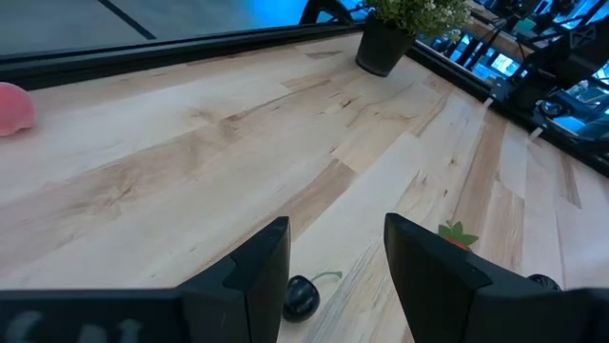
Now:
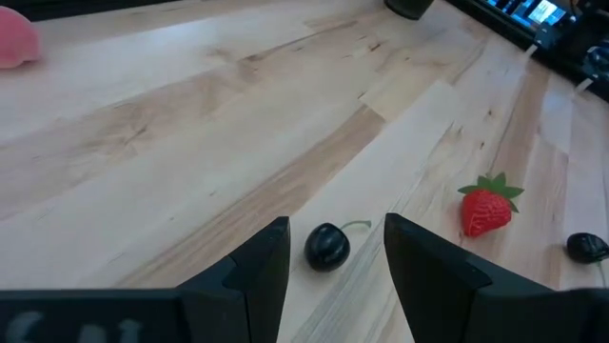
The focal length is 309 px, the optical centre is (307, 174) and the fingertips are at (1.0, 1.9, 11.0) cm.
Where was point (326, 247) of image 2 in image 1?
[297, 299]
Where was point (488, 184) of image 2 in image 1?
[448, 231]
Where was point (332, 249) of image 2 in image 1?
[303, 300]
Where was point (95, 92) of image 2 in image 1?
[84, 156]
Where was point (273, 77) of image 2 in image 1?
[252, 136]
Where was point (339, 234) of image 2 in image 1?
[309, 286]
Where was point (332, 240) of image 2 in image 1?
[303, 292]
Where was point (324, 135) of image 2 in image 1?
[298, 190]
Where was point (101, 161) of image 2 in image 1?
[87, 221]
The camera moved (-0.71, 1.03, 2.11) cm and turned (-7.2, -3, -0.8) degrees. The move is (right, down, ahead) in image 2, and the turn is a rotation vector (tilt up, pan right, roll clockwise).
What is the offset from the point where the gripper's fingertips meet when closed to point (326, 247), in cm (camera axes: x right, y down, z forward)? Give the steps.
In image 1: (297, 299)
Lens distortion: small
Without the rotation = (297, 299) rotated by (7.2, 3, 0.8) degrees = (312, 256)
Parallax in x = 312 - 326 = -14 px
Pixels from centre = 312 - 307 = 5 px
Depth = (focal length * move right - pixels from centre * move ahead) / parallax = (309 * (-0.71) - 5 * 2.11) / (-14) = (-219.39 - 10.55) / (-14) = -229.94 / (-14) = 16.4 cm
Right of the camera = (x - centre x) * depth / focal length = (326 - 307) * 16.4 / 309 = 1.0 cm
Down from the camera = (y - centre y) * depth / focal length = (247 - 174) * 16.4 / 309 = 3.9 cm
Offset = (right, down, depth) - fingertips = (1.0, 3.9, 16.4) - (1.0, 1.9, 11.0) = (0.0, 2.0, 5.4) cm
Between the fingers? no
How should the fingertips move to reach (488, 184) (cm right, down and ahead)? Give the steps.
In image 1: (448, 231)
Lens distortion: small
Without the rotation = (448, 231) rotated by (7.2, 3, 0.8) degrees = (465, 195)
Parallax in x = 465 - 488 = -23 px
Pixels from centre = 465 - 307 = 158 px
Depth = (focal length * move right - pixels from centre * move ahead) / parallax = (309 * (-0.71) - 158 * 2.11) / (-23) = (-219.39 - 333.38) / (-23) = -552.77 / (-23) = 24.0 cm
Right of the camera = (x - centre x) * depth / focal length = (488 - 307) * 24.0 / 309 = 14.1 cm
Down from the camera = (y - centre y) * depth / focal length = (184 - 174) * 24.0 / 309 = 0.8 cm
Offset = (right, down, depth) - fingertips = (14.1, 0.8, 24.0) - (1.0, 1.9, 11.0) = (13.1, -1.1, 13.0) cm
Between the fingers? no
